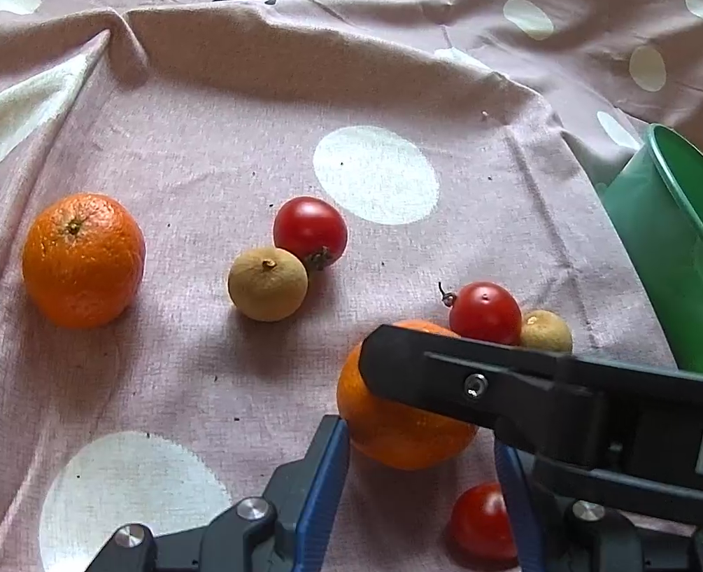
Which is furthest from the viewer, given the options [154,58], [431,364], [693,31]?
[693,31]

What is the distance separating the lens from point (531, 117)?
0.256 metres

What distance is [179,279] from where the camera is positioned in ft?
0.495

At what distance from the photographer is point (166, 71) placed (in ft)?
0.657

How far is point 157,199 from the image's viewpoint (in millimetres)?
166

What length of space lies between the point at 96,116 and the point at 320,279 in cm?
13.5

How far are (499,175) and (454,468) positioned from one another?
0.169 m

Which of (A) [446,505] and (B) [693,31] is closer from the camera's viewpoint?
(A) [446,505]

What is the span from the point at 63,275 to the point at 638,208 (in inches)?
10.23

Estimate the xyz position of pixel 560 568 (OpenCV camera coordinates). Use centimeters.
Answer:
(3.5, 5.0, 5.7)

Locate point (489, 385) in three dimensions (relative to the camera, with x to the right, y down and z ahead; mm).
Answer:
(27, 19, 79)

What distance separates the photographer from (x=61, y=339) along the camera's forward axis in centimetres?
12.2

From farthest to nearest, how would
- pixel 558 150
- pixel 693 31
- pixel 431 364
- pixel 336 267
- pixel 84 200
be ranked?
pixel 693 31, pixel 558 150, pixel 336 267, pixel 84 200, pixel 431 364

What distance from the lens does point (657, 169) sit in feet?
0.581

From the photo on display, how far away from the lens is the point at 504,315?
0.157 meters

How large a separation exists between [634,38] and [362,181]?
1.734 ft

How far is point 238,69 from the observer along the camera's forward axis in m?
0.212

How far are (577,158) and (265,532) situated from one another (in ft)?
0.921

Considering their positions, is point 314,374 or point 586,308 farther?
point 586,308

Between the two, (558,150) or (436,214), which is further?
(558,150)

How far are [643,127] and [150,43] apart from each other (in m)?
0.543

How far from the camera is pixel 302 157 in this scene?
204 mm

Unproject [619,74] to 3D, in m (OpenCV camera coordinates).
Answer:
(0.338, -0.294, 0.440)
